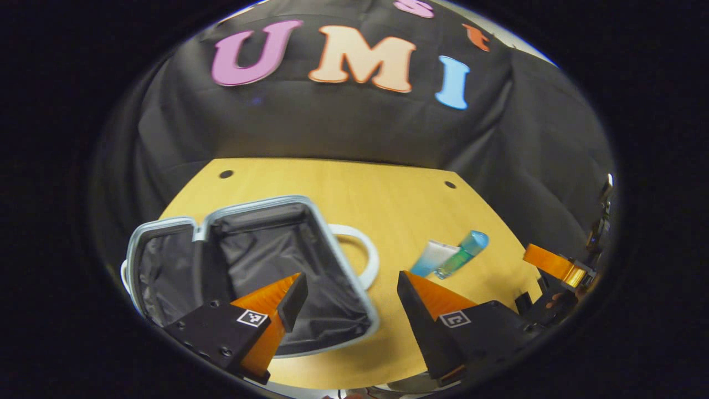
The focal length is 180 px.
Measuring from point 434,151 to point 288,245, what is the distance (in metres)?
0.675

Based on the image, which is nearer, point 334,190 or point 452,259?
point 452,259

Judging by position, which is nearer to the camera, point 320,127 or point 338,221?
point 338,221

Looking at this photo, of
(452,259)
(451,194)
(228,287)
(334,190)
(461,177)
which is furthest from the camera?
(461,177)

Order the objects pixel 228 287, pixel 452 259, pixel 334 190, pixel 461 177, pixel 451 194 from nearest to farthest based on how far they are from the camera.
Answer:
1. pixel 228 287
2. pixel 452 259
3. pixel 334 190
4. pixel 451 194
5. pixel 461 177

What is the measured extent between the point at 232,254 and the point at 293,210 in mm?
154

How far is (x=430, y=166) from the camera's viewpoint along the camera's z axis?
71.9 cm

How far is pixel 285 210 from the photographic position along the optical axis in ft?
1.045

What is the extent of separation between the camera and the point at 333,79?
0.407 m

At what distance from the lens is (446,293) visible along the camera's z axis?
0.307 ft

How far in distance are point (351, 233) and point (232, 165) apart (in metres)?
0.524

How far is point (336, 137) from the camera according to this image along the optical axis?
571 millimetres

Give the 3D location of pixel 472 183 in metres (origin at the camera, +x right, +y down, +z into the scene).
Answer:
(0.667, -0.124, 0.841)

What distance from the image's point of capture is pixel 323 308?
21.9cm

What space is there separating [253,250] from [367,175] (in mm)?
435

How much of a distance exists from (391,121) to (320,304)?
0.621m

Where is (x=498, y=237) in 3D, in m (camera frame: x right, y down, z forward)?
(0.466, 0.127, 0.426)

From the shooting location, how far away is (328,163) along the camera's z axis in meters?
0.616

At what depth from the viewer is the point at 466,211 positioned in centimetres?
50.7

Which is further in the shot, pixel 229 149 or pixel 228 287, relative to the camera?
pixel 229 149

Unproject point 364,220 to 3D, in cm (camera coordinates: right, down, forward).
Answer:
(2.4, 4.6, 41.0)

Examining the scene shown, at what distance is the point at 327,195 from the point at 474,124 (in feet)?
2.402

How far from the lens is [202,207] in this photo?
1.103 feet
